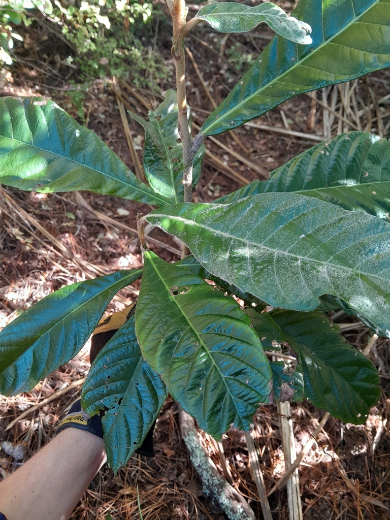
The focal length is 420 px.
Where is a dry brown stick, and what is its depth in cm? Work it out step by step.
Position in the image: (121, 223)
Endpoints: (74, 196), (180, 255)
Span in pixels = √((180 - 74)² + (255 - 196)²) = 121 px
Real span ≈ 26.1 cm
Distance = focal length · real span / span in pixels = 420 · 26.1 / 121 = 90.6 cm
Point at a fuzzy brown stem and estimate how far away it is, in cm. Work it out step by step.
Position in the image: (141, 231)
Endpoints: (139, 213), (144, 251)
Span in pixels = √((144 - 139)² + (251 - 213)²) = 38 px
Real span ≈ 4.7 cm
Distance = focal length · real span / span in pixels = 420 · 4.7 / 38 = 51.9 cm
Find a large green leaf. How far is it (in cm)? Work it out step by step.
Position in the image: (200, 347)
Endpoints: (144, 253), (249, 426)
Span in pixels = √((249 - 144)² + (426 - 253)²) = 202 px
Real span ≈ 18.7 cm
Distance = focal length · real span / span in pixels = 420 · 18.7 / 202 = 38.9 cm
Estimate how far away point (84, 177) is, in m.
0.507
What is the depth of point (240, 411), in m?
0.372
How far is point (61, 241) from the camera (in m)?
0.867
